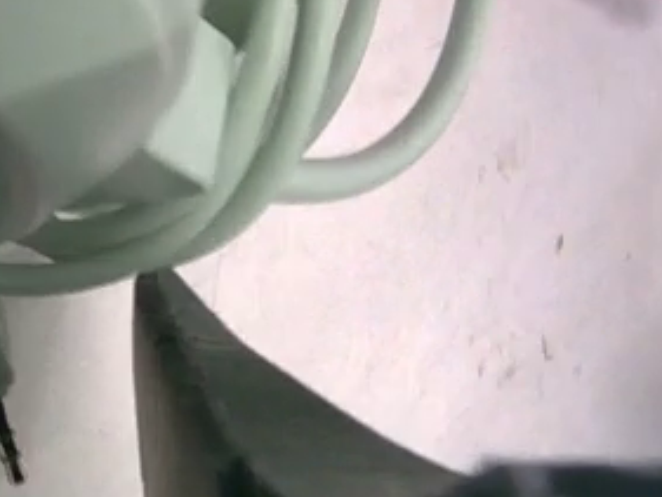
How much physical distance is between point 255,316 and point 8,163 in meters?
0.132

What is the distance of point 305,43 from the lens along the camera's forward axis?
9.6 centimetres

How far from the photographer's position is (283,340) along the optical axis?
21.0 centimetres

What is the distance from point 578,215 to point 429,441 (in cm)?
8.7

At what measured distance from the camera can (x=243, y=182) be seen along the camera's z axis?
0.334 ft

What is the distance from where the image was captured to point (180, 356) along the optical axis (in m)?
0.102

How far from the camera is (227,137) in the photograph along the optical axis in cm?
9.7

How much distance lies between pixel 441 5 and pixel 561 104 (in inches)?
2.39

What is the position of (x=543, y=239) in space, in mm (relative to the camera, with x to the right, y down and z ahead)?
(53, -3, 290)

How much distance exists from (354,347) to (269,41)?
0.460 feet

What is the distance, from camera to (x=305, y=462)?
7.7 centimetres

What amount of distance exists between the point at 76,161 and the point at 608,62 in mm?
262

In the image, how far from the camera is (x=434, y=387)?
0.254 meters

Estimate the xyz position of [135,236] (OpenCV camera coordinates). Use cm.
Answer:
(-2.0, -0.1, 10.6)

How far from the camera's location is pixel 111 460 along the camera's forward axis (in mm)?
175

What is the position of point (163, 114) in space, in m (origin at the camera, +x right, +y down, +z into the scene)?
(-0.013, -0.010, 0.080)

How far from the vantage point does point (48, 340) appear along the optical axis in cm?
16.3

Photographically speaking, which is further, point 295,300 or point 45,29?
point 295,300
